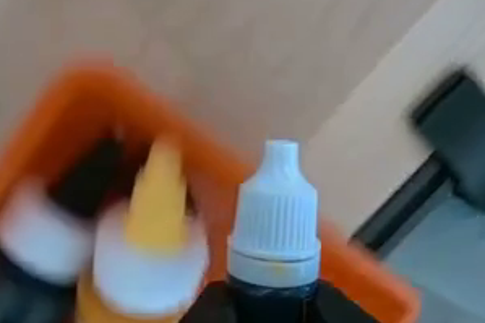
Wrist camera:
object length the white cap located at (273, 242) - 3 cm.
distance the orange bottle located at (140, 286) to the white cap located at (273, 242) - 5 cm.
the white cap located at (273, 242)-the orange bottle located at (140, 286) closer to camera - The white cap.
